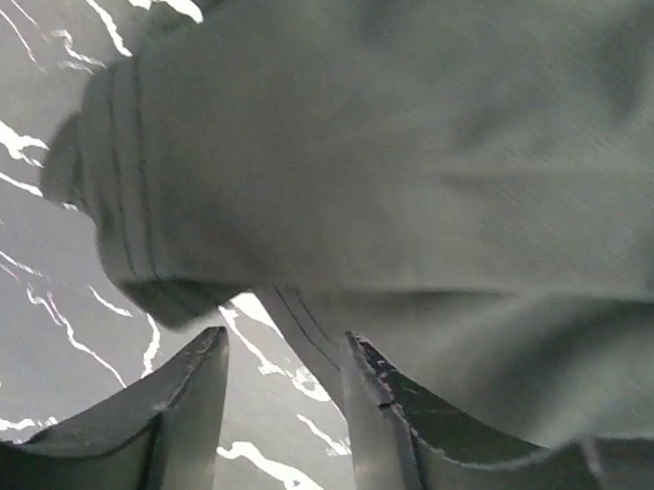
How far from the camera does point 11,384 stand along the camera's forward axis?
8.01 inches

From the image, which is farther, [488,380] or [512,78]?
[488,380]

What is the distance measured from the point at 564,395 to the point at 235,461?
0.424ft

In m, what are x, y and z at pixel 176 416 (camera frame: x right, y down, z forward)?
(-0.024, 0.028, 0.082)

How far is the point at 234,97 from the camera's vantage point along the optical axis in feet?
0.433

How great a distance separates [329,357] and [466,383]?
0.047m

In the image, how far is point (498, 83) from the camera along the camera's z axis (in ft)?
0.439

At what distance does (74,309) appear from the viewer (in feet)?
0.600

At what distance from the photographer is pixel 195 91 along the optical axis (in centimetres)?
13.1

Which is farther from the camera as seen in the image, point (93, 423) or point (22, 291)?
point (22, 291)

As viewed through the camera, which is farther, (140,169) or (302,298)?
(302,298)

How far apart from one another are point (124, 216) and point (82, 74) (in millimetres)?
42

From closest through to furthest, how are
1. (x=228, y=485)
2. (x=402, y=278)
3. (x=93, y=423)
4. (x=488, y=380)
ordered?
1. (x=93, y=423)
2. (x=402, y=278)
3. (x=488, y=380)
4. (x=228, y=485)

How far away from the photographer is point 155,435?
0.072 m

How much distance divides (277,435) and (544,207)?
0.130m

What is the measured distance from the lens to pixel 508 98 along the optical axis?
0.135 metres

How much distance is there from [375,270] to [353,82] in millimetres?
53

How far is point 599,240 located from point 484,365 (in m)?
0.054

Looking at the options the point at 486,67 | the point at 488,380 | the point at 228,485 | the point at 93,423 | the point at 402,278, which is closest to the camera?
the point at 93,423

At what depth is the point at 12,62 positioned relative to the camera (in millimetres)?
144

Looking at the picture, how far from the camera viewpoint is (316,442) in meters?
0.204

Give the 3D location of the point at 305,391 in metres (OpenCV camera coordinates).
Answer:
(-0.008, 0.054, 0.192)

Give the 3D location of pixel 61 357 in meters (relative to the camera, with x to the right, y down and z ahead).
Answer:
(-0.103, 0.044, 0.194)
